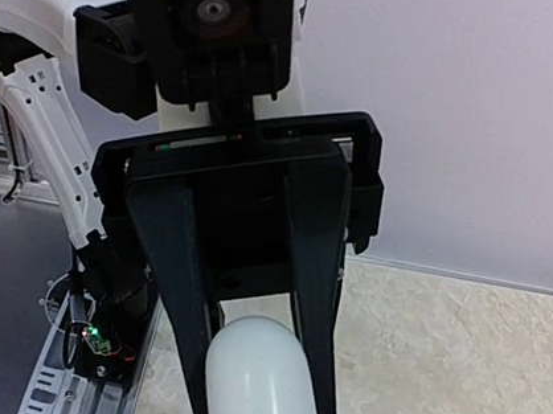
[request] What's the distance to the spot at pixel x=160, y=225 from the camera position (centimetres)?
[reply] Around 12.8 centimetres
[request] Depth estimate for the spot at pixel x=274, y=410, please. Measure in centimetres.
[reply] Around 8.6 centimetres
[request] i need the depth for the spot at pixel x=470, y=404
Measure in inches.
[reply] Around 19.6 inches
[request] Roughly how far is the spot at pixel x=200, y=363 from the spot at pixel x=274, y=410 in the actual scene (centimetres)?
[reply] Around 3.1 centimetres
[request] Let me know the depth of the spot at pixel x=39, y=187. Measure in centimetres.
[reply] Around 65.4 centimetres
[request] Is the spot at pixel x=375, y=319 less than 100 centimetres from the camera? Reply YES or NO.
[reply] YES
